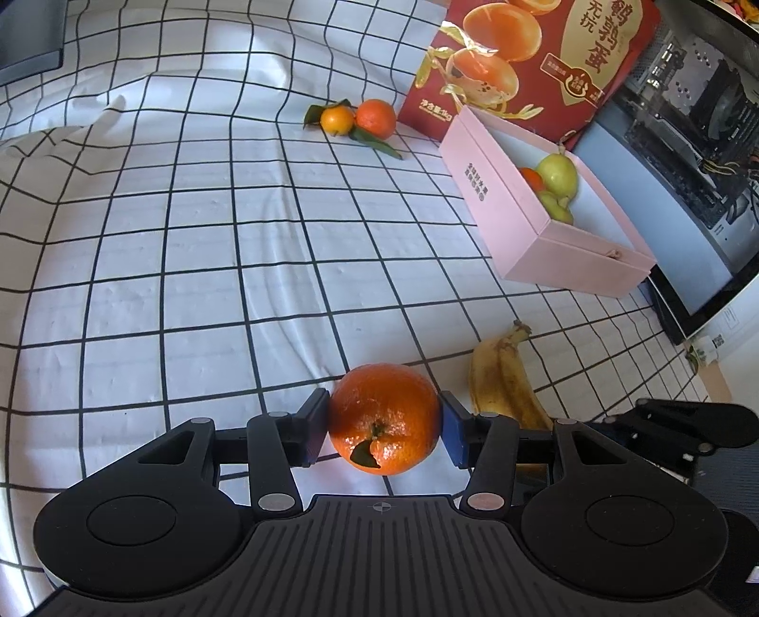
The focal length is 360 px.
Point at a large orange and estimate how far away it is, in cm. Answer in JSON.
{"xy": [384, 418], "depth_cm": 12.2}
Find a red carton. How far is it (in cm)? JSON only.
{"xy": [532, 62], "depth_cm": 30.0}
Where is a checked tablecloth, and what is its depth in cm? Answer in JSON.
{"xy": [190, 247], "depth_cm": 19.3}
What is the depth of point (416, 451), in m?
0.122
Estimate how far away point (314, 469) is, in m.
0.148
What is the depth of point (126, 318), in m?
0.153
